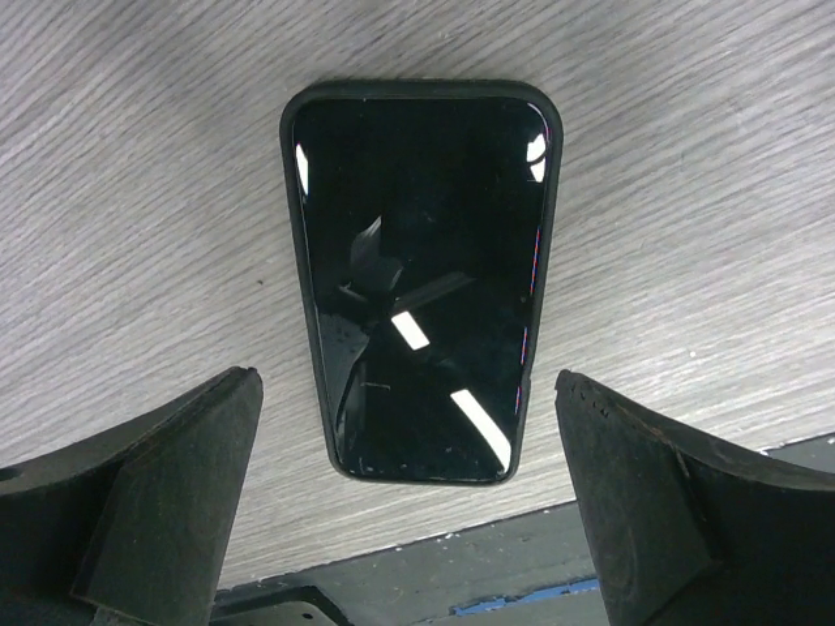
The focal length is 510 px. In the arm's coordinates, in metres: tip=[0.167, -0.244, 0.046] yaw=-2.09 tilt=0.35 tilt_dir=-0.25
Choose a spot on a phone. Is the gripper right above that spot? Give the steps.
Phone: pixel (422, 183)
Where the gripper would land: (414, 334)
Error right in the image ≈ 0.002 m
Error up in the image ≈ 0.051 m
Image right, in the arm's axes = (cos(yaw), sin(yaw)) = (cos(-2.09), sin(-2.09)) = (-0.496, -0.868)
Image up, in the arm's axes = (-sin(yaw), cos(yaw)) = (0.868, -0.496)
Move = error right × image right + error up × image up = 0.002 × (-0.496, -0.868) + 0.051 × (0.868, -0.496) = (0.043, -0.027) m
New position = tip + move = (0.167, -0.244) + (0.043, -0.027) = (0.210, -0.271) m
Length of the move = √(0.043² + (-0.027)²) = 0.051 m
Lined up (within 0.02 m)? 0.051 ≥ 0.02, so no
